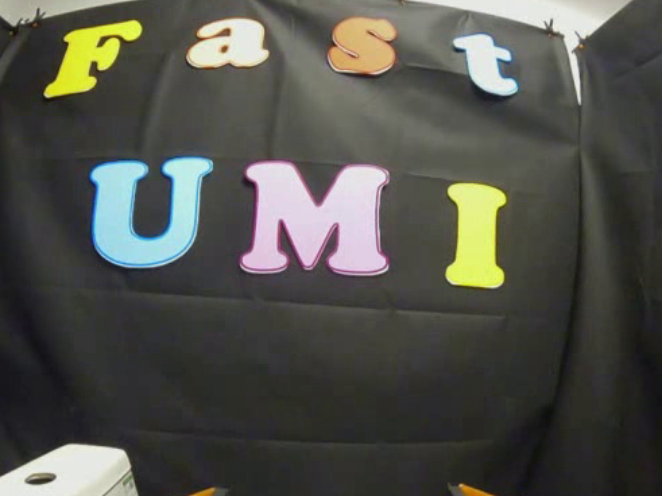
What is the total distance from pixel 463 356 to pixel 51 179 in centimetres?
123.2

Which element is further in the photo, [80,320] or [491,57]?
[491,57]

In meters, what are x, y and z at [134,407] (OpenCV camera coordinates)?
(-0.483, 0.423, 0.926)

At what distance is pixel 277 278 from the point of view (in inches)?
40.49

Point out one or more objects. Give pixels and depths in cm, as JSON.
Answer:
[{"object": "black cloth wall", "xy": [306, 409], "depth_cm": 96.3}]

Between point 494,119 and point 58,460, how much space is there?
145.0 centimetres

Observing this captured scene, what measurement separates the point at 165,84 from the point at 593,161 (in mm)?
1325

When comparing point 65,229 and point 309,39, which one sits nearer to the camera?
point 65,229

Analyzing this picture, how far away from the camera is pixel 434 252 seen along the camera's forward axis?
1090 mm

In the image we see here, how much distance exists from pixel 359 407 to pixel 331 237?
47.4 centimetres

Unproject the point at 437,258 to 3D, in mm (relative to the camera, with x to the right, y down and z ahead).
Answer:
(266, 25, 1086)

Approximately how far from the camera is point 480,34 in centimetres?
140.7

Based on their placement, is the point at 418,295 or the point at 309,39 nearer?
the point at 418,295

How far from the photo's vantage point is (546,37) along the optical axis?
1468 mm

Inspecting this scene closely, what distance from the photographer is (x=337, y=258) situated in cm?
105.8

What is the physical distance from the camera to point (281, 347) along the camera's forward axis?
987 mm

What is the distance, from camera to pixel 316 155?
3.765 feet

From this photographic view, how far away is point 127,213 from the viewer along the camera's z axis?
3.406ft
